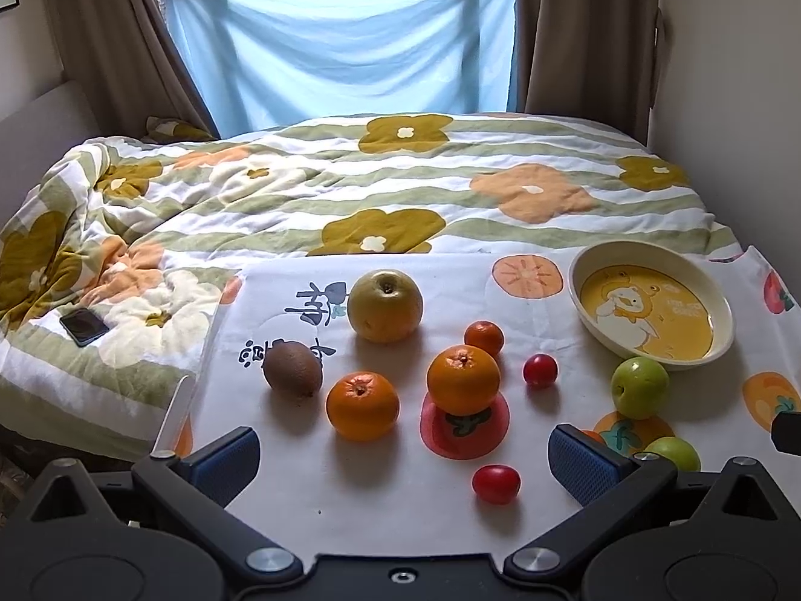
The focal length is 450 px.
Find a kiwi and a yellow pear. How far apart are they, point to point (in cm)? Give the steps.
Kiwi: at (292, 369), depth: about 38.6 cm
Yellow pear: at (385, 305), depth: about 41.2 cm
Gap in the image plane: about 9.9 cm
Depth gap = 41.2 - 38.6 = 2.6 cm
Distance = sqrt(gap in the image plane^2 + depth gap^2) = sqrt(9.9^2 + 2.6^2) = 10.2 cm
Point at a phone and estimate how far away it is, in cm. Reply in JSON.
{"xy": [83, 326], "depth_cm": 76.9}
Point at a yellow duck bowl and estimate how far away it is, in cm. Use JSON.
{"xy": [720, 344], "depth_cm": 38.2}
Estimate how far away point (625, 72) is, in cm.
130.3
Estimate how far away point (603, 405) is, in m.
0.377
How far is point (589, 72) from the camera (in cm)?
133.6
